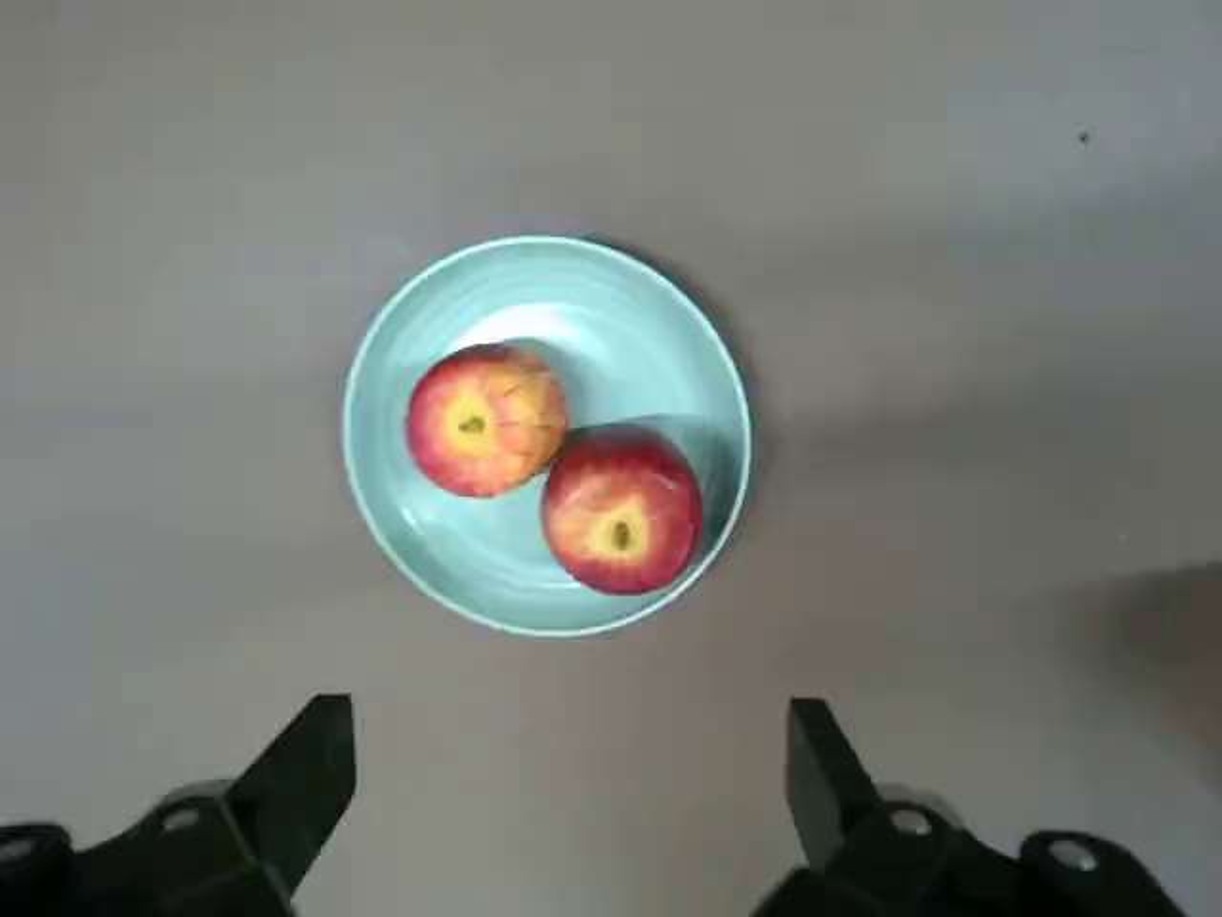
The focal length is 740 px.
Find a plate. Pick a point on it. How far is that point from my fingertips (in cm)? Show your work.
Where the fingertips would meet: at (575, 709), depth ≈ 15.6 cm
Plate: at (631, 344), depth ≈ 35.8 cm
Ahead = object depth - fingertip depth = 35.8 - 15.6 = 20.2 cm
Right of the fingertips ≈ 1.6 cm
Down from the fingertips ≈ -11.1 cm
Distance = √(ahead² + right² + down²) = √(20.2² + 1.6² + (-11.1)²) = 23.1 cm
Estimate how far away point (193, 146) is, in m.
0.361
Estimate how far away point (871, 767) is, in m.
0.415
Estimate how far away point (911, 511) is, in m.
0.376
